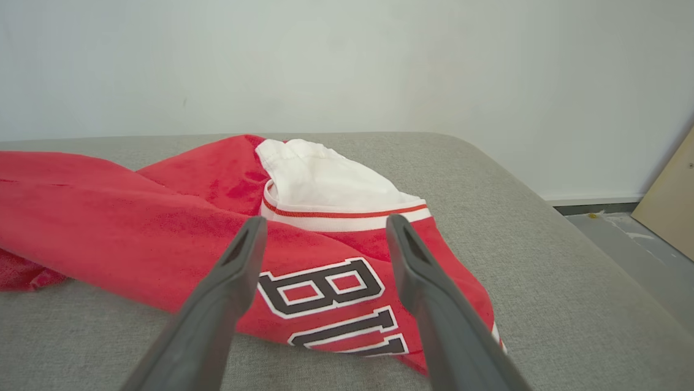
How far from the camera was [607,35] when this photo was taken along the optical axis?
0.681 meters

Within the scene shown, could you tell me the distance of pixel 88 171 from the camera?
24.2 cm

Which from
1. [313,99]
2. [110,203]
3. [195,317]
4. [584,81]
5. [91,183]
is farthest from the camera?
[584,81]

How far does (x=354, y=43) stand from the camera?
60.4 centimetres

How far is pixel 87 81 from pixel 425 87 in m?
0.665

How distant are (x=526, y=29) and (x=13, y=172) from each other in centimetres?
83.3

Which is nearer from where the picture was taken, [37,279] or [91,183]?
[37,279]

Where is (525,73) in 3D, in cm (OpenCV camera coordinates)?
(39.7, -27.2, 69.4)

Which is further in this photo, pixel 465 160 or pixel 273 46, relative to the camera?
pixel 273 46

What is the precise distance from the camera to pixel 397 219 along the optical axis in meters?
0.106

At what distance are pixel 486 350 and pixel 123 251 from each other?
20.8cm

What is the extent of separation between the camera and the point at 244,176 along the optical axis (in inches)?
9.52

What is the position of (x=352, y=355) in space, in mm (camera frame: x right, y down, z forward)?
(4, 101, 183)

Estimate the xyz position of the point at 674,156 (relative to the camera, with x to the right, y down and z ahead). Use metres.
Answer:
(0.963, -0.117, 0.876)

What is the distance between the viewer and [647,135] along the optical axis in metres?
0.844

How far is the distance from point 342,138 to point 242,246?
395 millimetres

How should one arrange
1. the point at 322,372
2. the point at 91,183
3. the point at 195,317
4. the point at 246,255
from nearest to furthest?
the point at 195,317 → the point at 246,255 → the point at 322,372 → the point at 91,183

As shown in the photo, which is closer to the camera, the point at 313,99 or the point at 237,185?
the point at 237,185

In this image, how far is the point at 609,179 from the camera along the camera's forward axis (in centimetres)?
90.6

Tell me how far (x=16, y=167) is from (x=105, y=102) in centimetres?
43.1

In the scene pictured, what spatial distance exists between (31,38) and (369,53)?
605 millimetres

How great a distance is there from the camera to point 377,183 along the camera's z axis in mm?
246

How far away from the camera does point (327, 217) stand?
205 millimetres
